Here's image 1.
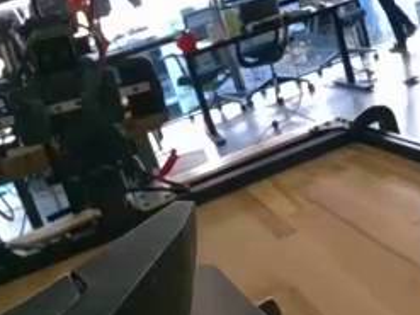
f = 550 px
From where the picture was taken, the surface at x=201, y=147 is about 394 centimetres away.
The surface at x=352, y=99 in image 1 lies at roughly 394 centimetres from the camera.
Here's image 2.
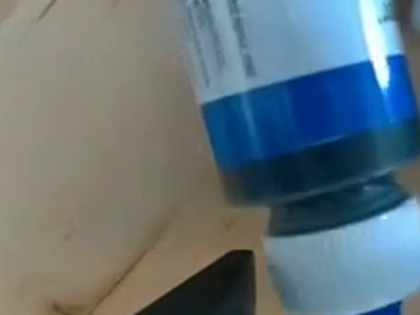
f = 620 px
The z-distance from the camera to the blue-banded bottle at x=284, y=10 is 9 centimetres.
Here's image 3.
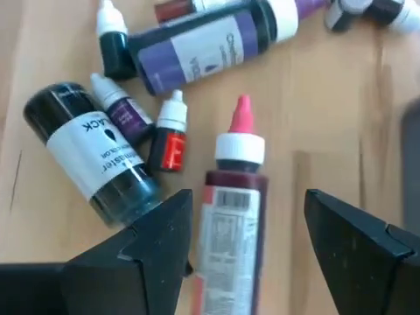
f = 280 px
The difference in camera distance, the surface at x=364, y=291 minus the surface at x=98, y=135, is -8 centimetres.
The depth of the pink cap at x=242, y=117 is 16 centimetres.
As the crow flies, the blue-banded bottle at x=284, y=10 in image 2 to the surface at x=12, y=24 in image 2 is 6 centimetres.
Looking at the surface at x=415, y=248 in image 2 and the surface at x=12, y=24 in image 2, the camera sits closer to the surface at x=415, y=248 in image 2.
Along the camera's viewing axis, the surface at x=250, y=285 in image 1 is 53 centimetres out.
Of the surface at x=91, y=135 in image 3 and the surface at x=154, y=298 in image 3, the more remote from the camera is the surface at x=91, y=135 in image 3.
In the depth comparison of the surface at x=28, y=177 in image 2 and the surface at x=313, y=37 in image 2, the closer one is the surface at x=313, y=37 in image 2.
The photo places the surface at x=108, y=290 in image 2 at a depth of 12 centimetres.
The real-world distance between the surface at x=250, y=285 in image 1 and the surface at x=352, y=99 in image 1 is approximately 359 centimetres.
